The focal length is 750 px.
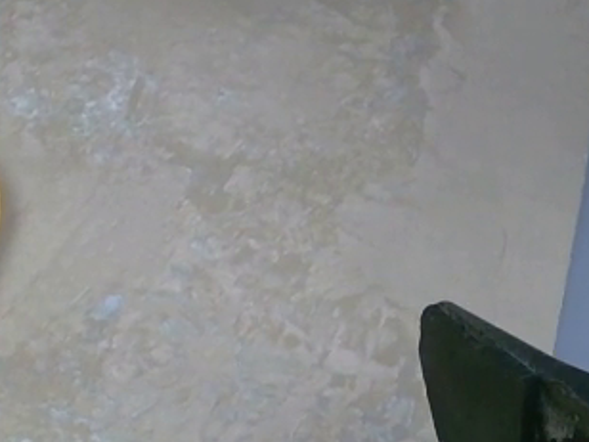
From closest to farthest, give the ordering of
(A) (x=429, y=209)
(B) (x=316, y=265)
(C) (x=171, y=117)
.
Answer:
(C) (x=171, y=117) < (B) (x=316, y=265) < (A) (x=429, y=209)

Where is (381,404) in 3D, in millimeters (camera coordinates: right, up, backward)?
(44, -94, -392)

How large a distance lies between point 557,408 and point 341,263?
0.292 meters

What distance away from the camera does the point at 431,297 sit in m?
0.408

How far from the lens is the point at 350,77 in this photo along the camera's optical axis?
0.399 meters

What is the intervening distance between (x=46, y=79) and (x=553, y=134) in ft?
0.924

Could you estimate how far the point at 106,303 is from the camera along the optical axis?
13.46 inches

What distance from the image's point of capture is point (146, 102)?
35.6cm

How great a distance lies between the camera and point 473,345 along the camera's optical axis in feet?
0.412

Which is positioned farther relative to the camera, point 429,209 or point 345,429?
point 429,209

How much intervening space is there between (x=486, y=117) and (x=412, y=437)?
0.178m

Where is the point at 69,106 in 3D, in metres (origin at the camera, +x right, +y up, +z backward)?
(-0.105, 0.054, -0.342)

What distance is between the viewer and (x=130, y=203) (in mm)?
350

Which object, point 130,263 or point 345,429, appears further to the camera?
point 345,429

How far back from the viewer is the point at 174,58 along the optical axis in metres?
0.364

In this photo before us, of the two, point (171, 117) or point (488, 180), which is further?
point (488, 180)

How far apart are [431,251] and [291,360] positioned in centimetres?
9.7

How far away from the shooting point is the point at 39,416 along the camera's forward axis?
1.071ft

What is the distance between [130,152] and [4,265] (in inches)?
3.10

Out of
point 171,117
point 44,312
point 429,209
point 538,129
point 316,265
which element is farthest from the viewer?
point 538,129

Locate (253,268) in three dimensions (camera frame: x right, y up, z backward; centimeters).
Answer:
(-2.1, -2.4, -37.1)

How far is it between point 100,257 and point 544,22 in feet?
0.939

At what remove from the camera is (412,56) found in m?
0.414
